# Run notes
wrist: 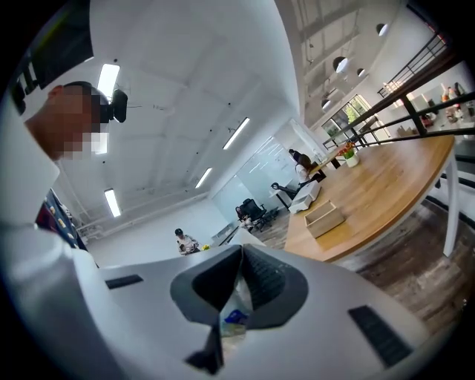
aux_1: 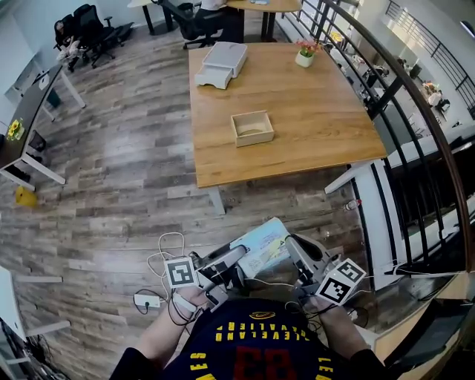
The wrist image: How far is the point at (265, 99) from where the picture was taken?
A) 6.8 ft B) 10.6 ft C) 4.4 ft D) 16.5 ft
B

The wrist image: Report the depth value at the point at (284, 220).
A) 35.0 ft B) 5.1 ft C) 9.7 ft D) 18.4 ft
C

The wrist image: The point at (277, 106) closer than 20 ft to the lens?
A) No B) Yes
B

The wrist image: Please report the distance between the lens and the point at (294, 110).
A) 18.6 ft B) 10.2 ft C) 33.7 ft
B

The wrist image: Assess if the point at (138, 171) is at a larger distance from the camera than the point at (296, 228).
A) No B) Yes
B

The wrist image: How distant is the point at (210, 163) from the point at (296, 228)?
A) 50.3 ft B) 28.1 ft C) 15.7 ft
C

